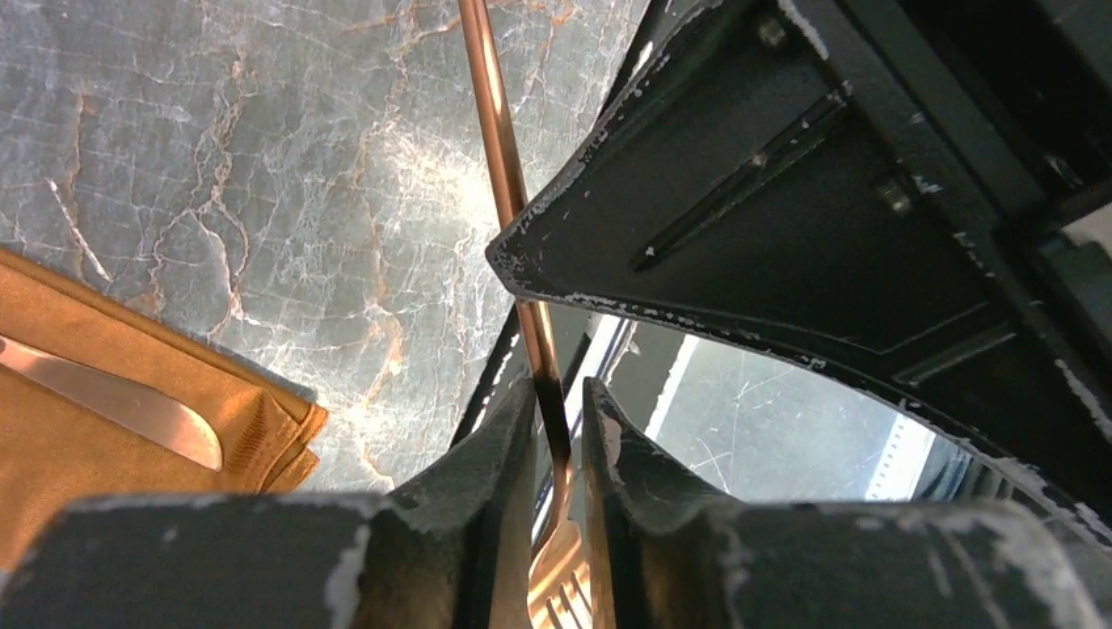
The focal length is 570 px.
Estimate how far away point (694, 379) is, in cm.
36.5
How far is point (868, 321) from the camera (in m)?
0.09
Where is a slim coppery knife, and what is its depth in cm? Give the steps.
Location: (133, 405)
Edge pixels: (103, 416), (122, 377)
Size in pixels = √((122 - 103)² + (416 - 377)²) = 43 px
Real size ≈ 1.4 cm
Depth = focal length · real size / size in pixels = 570 · 1.4 / 43 = 18.6 cm
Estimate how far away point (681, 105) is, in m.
0.10
